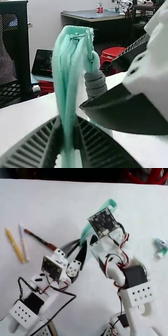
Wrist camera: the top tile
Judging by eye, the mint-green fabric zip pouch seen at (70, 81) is 5.0 inches from the camera.
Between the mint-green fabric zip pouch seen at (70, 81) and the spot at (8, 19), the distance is 22.1 inches.
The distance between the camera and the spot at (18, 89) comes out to 29.8 inches.
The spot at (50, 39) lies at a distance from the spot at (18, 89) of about 82.0 inches.
